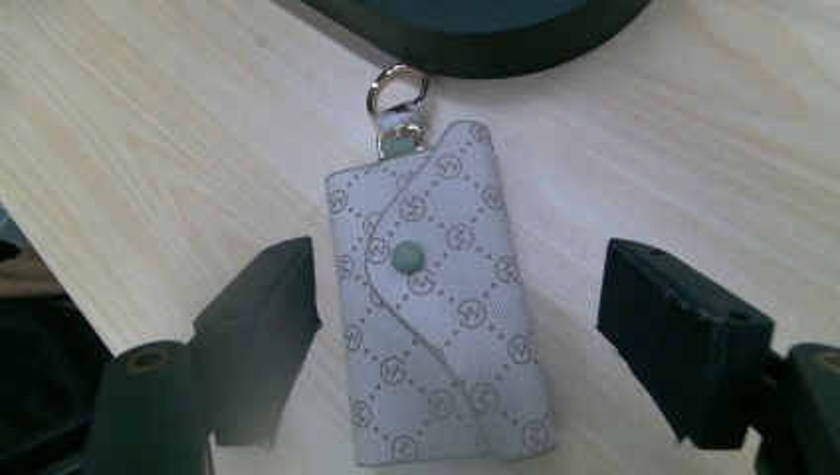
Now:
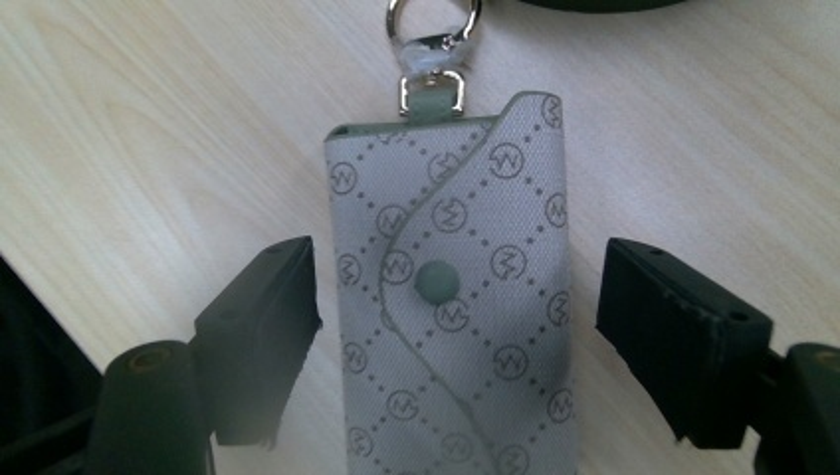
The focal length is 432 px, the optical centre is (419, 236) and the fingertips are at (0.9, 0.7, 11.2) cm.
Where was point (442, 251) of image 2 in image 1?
[410, 235]
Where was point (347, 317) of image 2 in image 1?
[345, 305]
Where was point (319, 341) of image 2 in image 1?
[321, 341]
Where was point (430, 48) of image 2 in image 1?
[396, 112]
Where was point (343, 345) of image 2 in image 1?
[344, 330]
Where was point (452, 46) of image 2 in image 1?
[411, 108]
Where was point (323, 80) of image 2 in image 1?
[326, 149]
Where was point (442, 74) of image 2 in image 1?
[407, 128]
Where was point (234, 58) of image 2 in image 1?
[263, 144]
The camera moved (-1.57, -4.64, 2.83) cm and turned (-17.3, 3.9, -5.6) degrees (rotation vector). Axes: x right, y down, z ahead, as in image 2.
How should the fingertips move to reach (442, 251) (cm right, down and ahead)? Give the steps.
In image 1: (410, 235)
Lens distortion: small
Corrected for the turn = (410, 235) rotated by (17.3, -3.9, 5.6) degrees = (386, 98)
Disparity in y = 98 − 251 = -153 px
Pixels from centre = 98 − 236 = -138 px
Depth = (focal length × move down − pixels from centre × move ahead) / disparity = (432 × (-4.64) − (-138) × 2.83) / (-153) = (-2004.48 − (-390.54)) / (-153) = -1613.94 / (-153) = 10.5 cm
Right of the camera = (x − centre x) × depth / focal length = (442 − 419) × 10.5 / 432 = 0.6 cm
Down from the camera = (y − centre y) × depth / focal length = (251 − 236) × 10.5 / 432 = 0.4 cm
Offset = (right, down, depth) − fingertips = (0.6, 0.4, 10.5) − (0.9, 0.7, 11.2) = (-0.3, -0.3, -0.7) cm
Would the fingertips close on that exact spot? yes
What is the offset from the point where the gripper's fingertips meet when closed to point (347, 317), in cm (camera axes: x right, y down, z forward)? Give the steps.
In image 1: (345, 305)
Lens distortion: small
Corrected for the turn = (345, 305) rotated by (17.3, -3.9, 5.6) degrees = (314, 165)
Disparity in y = 165 − 317 = -152 px
Pixels from centre = 165 − 236 = -71 px
Depth = (focal length × move down − pixels from centre × move ahead) / disparity = (432 × (-4.64) − (-71) × 2.83) / (-152) = (-2004.48 − (-200.93)) / (-152) = -1803.55 / (-152) = 11.9 cm
Right of the camera = (x − centre x) × depth / focal length = (347 − 419) × 11.9 / 432 = -2.0 cm
Down from the camera = (y − centre y) × depth / focal length = (317 − 236) × 11.9 / 432 = 2.2 cm
Offset = (right, down, depth) − fingertips = (-2.0, 2.2, 11.9) − (0.9, 0.7, 11.2) = (-2.9, 1.5, 0.7) cm
Would the fingertips close on that exact spot? maybe
